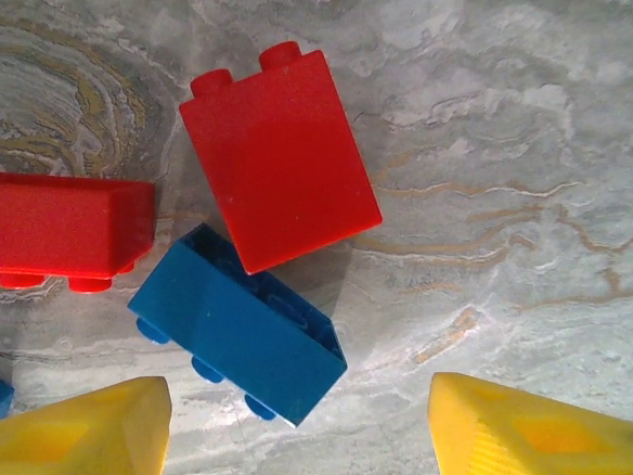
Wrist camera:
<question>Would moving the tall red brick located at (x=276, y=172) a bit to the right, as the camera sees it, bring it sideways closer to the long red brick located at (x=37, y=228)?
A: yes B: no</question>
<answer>B</answer>
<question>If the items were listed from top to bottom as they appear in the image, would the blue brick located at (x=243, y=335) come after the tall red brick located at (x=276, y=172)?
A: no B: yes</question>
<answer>B</answer>
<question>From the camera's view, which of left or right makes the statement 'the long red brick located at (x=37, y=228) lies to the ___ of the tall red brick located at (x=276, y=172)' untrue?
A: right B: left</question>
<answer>A</answer>
